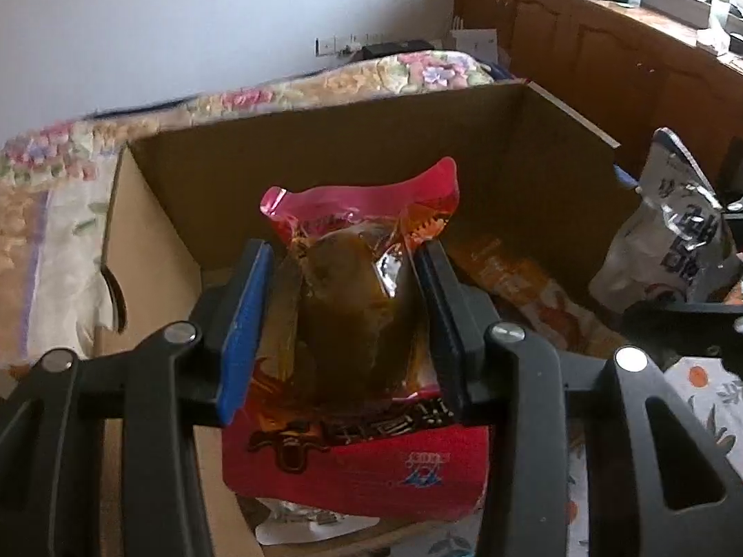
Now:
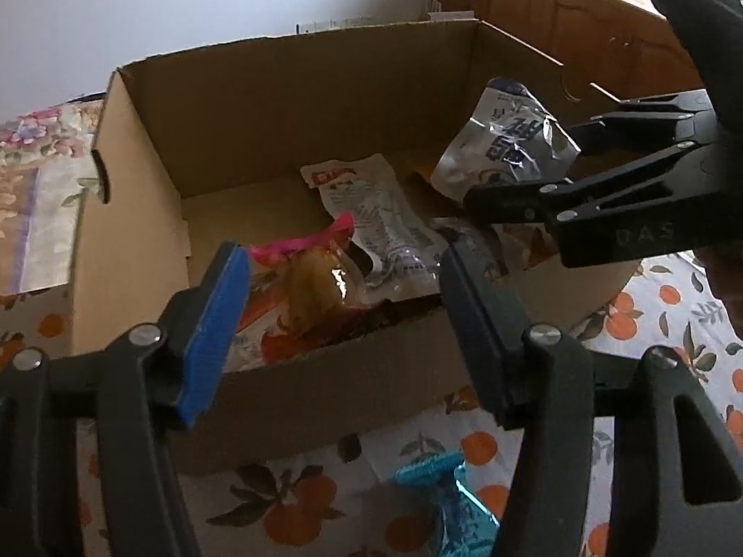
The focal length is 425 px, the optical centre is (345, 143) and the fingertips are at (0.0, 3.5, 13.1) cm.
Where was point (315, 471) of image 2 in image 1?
out of view
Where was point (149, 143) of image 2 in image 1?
[165, 220]
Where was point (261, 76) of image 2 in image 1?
[287, 146]
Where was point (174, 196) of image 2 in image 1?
[194, 269]
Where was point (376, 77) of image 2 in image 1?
[413, 143]
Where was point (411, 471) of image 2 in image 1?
out of view
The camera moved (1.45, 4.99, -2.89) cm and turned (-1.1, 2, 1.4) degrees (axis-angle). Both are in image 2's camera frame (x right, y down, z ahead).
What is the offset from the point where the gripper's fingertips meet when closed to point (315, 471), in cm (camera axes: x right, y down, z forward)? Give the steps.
Match in image 1: out of view, so can't triangulate
Depth: about 16.5 cm
Right of the camera: about -1.5 cm
Down from the camera: about 16.4 cm
From the fingertips = (right, down, depth) - fingertips = (-1.5, 16.4, 16.5) - (0.0, 3.5, 13.1) = (-1.5, 12.9, 3.4) cm
Is that point where the fingertips would close? no
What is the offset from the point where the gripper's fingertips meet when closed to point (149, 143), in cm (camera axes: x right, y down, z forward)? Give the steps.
Match in image 1: (165, 220)
Lens distortion: too large to triangulate
Depth: about 28.9 cm
Right of the camera: about -14.5 cm
Down from the camera: about 0.0 cm
From the fingertips = (right, down, depth) - fingertips = (-14.5, 0.0, 28.9) - (0.0, 3.5, 13.1) = (-14.5, -3.5, 15.8) cm
Is that point where the fingertips would close? no
